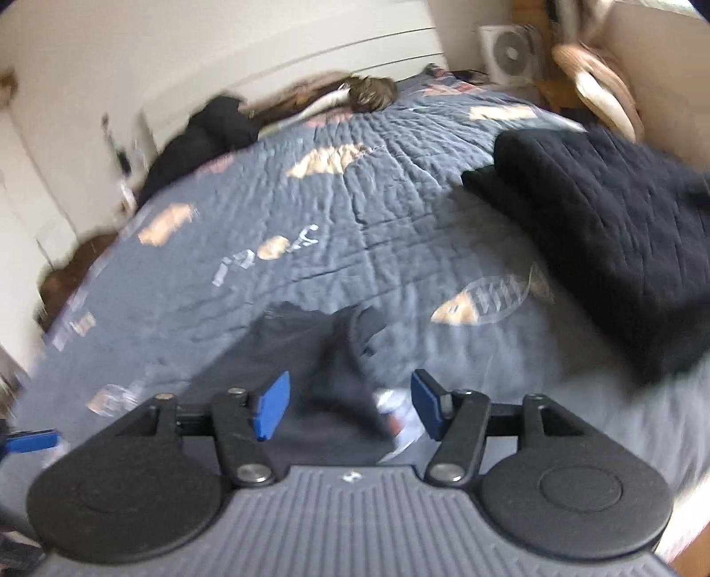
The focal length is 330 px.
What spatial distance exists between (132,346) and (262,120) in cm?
117.4

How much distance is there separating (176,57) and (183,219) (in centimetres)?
126.0

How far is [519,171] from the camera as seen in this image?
373 millimetres

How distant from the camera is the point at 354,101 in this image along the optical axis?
1.153 meters

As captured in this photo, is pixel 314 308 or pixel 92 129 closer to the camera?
pixel 314 308

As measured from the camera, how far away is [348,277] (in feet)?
1.450

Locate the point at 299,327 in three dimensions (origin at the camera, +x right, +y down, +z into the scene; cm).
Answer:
(-6.3, 3.4, 39.3)

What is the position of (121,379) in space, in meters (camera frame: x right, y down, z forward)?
(-0.369, 0.128, 0.427)

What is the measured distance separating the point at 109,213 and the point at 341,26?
1.944m

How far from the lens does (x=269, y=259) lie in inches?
21.17

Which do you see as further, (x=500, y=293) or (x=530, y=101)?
(x=530, y=101)

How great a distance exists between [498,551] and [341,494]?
0.030 metres

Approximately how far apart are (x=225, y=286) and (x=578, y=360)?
0.506 meters

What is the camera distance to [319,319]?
392mm

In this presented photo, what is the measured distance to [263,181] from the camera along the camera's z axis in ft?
2.840

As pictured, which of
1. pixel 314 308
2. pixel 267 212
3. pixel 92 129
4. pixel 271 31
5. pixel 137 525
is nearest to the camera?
pixel 137 525

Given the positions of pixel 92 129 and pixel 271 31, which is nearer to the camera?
pixel 271 31

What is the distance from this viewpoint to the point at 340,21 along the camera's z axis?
1240mm

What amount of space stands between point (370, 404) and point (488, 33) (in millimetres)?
1728

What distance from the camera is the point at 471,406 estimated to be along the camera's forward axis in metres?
0.086

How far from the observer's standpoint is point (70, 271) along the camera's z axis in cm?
103.9

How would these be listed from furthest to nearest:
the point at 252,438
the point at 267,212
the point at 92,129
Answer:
the point at 92,129, the point at 267,212, the point at 252,438

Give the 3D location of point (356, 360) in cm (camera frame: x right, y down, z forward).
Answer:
(0.5, 6.1, 32.4)
